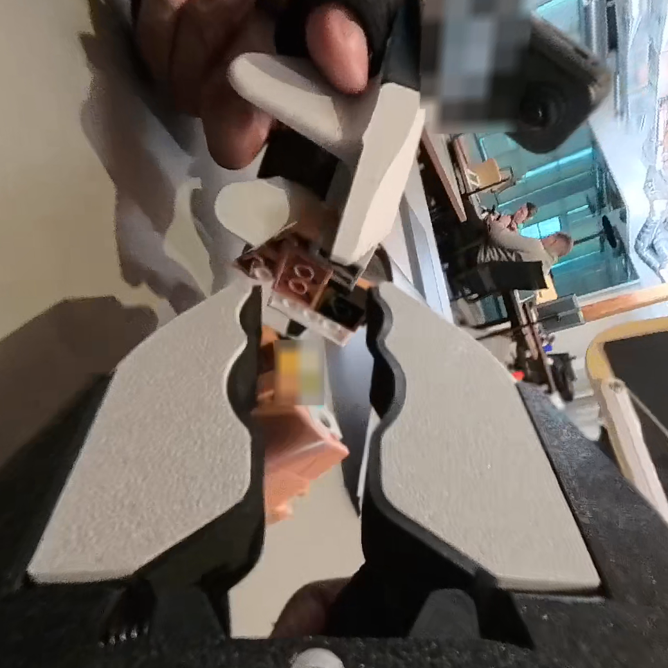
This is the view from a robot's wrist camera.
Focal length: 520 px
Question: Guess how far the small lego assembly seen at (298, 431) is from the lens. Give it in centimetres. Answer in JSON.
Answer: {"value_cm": 15.3}

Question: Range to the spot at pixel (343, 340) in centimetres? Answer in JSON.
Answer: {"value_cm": 16.6}

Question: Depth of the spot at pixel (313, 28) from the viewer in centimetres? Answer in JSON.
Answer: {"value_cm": 15.2}

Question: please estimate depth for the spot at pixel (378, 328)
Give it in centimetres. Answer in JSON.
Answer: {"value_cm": 12.0}

